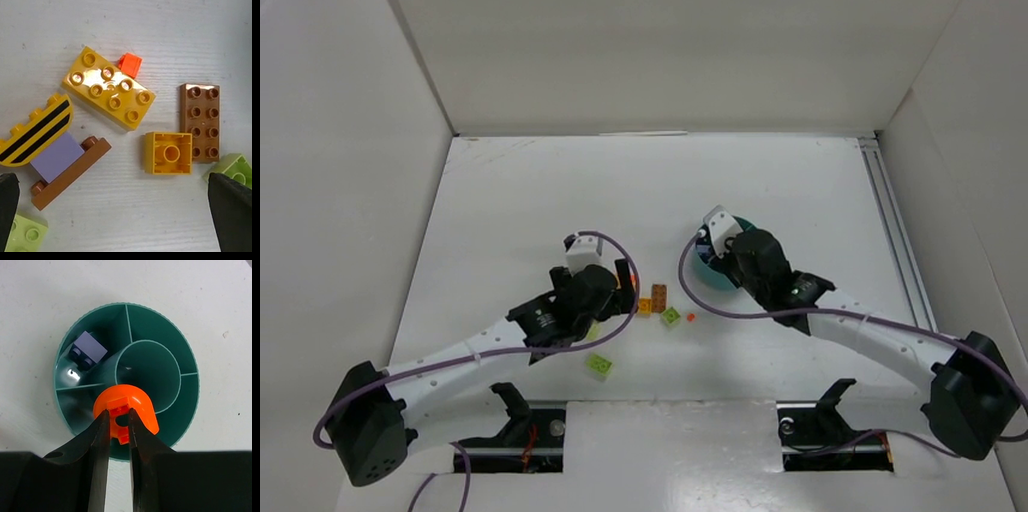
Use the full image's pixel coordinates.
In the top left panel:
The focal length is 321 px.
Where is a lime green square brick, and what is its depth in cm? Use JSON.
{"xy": [27, 239], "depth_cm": 21.2}
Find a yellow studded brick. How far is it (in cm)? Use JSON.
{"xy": [109, 96], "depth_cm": 23.2}
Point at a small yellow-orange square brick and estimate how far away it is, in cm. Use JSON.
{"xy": [168, 152], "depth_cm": 24.8}
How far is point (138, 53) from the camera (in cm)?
25.8
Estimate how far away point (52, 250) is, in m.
0.238
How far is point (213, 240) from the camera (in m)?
0.272
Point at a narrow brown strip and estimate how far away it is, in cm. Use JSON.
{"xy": [74, 170], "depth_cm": 21.2}
